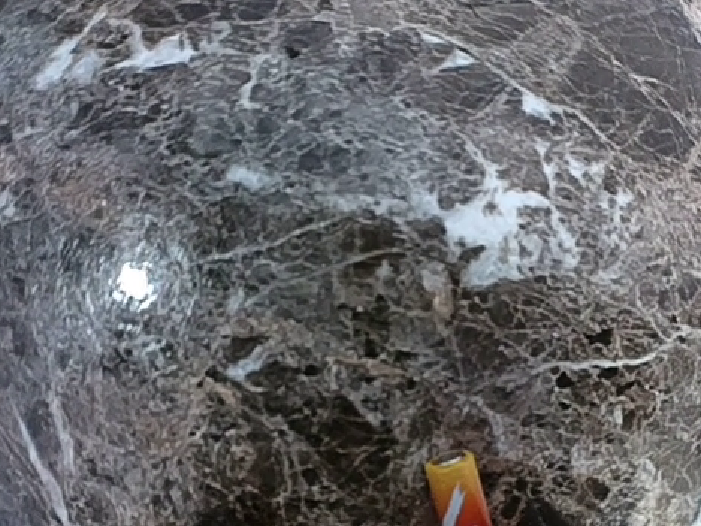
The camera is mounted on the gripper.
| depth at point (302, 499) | 3.9 inches |
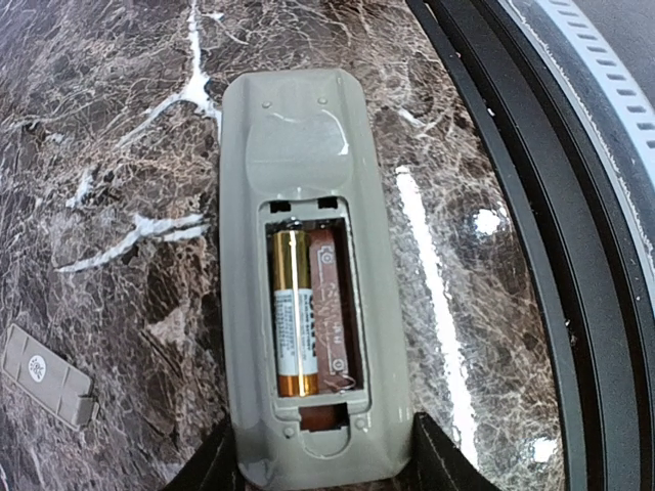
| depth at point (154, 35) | 6.2 inches |
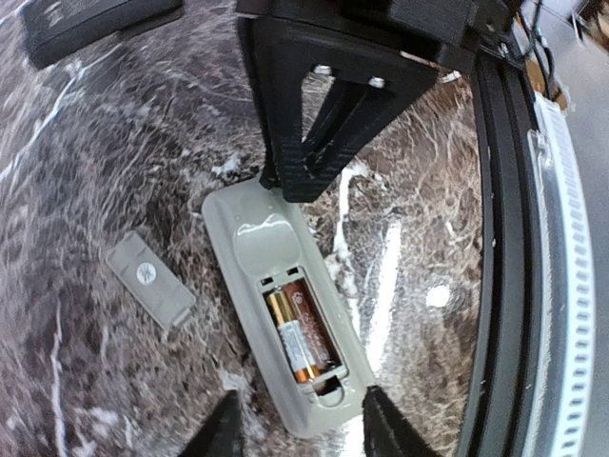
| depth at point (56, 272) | 6.1 inches |
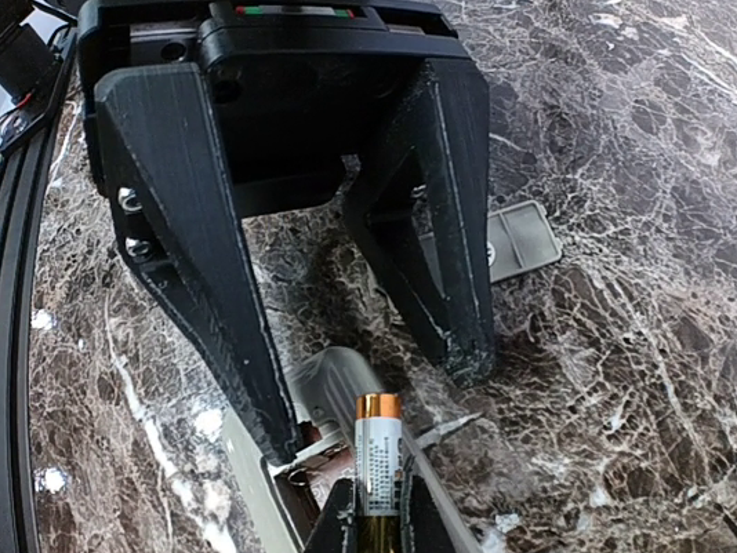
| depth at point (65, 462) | 6.2 inches |
